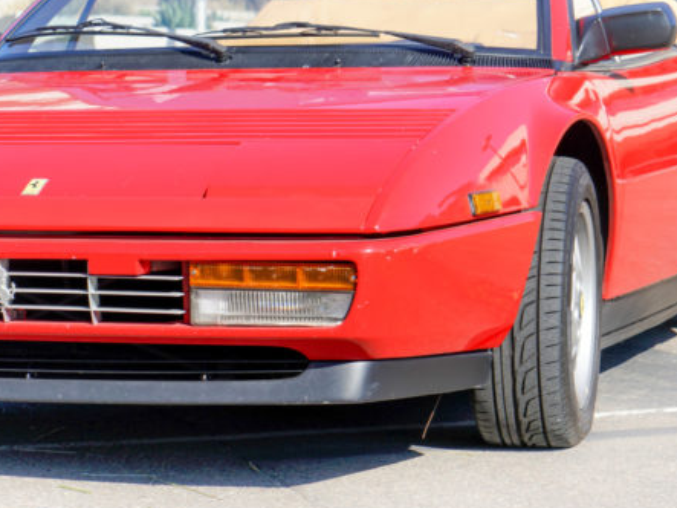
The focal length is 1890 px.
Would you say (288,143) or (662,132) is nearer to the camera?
(288,143)

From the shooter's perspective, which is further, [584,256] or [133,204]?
[584,256]

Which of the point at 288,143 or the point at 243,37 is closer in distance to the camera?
the point at 288,143

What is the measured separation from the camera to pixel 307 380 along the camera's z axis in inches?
165

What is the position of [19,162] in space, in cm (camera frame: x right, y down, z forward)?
(-74, -21, 437)

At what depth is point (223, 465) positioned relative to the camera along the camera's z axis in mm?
4653

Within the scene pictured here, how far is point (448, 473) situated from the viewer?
4.60m

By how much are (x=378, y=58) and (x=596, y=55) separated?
2.01 ft

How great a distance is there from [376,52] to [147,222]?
135cm

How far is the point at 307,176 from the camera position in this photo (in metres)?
4.17

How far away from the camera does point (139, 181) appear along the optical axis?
4.22 metres

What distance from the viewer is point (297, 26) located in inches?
213

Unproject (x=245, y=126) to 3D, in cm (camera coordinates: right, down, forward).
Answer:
(-22, -30, 445)

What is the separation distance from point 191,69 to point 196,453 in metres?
1.14

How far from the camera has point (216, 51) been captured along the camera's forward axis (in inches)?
209

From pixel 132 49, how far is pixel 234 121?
106 cm

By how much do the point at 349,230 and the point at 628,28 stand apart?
58.5 inches

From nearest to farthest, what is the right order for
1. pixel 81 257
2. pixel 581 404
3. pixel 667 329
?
1. pixel 81 257
2. pixel 581 404
3. pixel 667 329

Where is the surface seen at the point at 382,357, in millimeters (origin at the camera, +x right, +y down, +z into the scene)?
(97, 227, 4187)

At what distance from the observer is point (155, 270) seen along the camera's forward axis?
412 centimetres

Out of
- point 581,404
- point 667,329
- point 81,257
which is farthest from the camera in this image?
point 667,329

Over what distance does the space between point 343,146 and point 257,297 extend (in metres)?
0.43

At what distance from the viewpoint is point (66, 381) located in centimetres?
429
